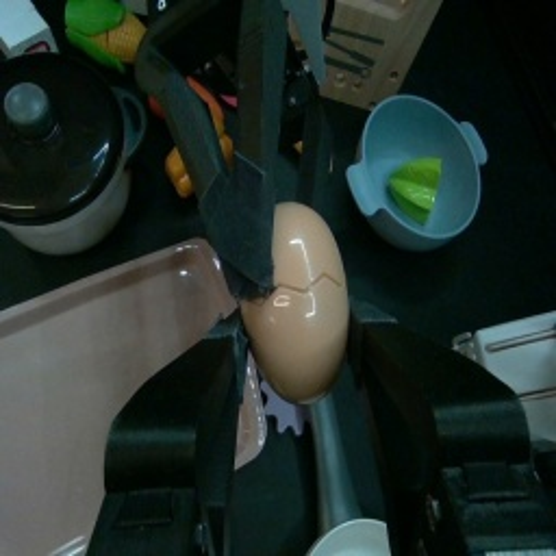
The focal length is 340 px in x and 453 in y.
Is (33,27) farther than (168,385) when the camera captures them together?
Yes

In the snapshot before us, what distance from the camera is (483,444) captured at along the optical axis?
2.81 inches

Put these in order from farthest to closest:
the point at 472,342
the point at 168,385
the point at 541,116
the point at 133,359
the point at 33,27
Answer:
the point at 541,116, the point at 33,27, the point at 133,359, the point at 472,342, the point at 168,385

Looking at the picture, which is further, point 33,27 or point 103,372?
point 33,27

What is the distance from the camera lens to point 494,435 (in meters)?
0.071

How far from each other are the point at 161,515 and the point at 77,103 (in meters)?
0.256

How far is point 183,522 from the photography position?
0.222 feet

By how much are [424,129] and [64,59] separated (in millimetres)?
322

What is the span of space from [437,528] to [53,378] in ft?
0.884

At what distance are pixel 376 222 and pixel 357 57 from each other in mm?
134

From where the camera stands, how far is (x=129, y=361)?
0.265m

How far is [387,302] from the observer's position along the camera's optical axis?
1.057 feet

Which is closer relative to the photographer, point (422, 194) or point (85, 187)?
point (85, 187)

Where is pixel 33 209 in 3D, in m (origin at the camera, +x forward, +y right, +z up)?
(0.224, -0.164, 0.033)

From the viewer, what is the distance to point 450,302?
0.335 metres

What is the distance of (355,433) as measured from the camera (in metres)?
0.281

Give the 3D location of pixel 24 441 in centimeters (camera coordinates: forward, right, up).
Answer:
(23.6, -17.8, -8.7)

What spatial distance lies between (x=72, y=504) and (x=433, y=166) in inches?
14.05

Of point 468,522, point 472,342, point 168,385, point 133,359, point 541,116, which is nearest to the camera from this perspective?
point 468,522

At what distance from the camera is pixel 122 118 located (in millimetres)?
259

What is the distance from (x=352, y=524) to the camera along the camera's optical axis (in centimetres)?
23.8

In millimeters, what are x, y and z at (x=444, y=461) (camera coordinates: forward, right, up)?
(72, 35, -29)

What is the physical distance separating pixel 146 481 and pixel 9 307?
0.262 m
